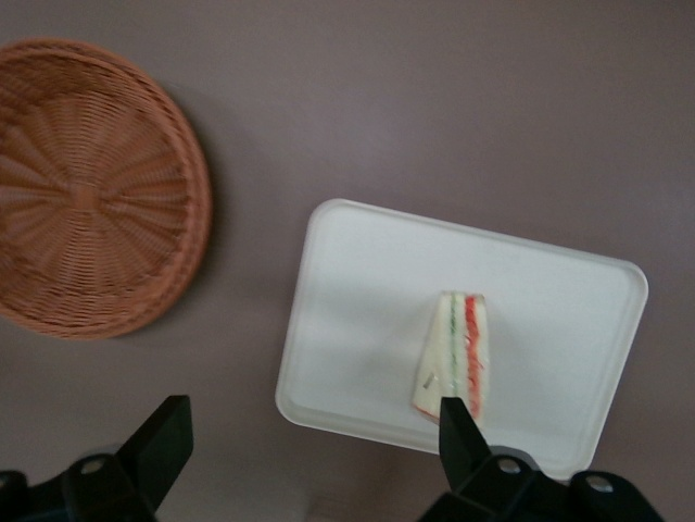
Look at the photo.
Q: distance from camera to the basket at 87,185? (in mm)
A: approximately 451 mm
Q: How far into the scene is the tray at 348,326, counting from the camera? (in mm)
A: approximately 481 mm
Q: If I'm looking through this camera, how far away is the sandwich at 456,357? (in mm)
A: approximately 471 mm
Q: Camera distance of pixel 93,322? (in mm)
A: approximately 441 mm
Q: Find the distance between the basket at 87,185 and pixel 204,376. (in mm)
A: approximately 248 mm
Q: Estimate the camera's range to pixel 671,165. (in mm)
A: approximately 444 mm
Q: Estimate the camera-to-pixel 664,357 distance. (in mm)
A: approximately 476 mm
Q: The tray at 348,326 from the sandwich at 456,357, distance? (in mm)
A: approximately 126 mm
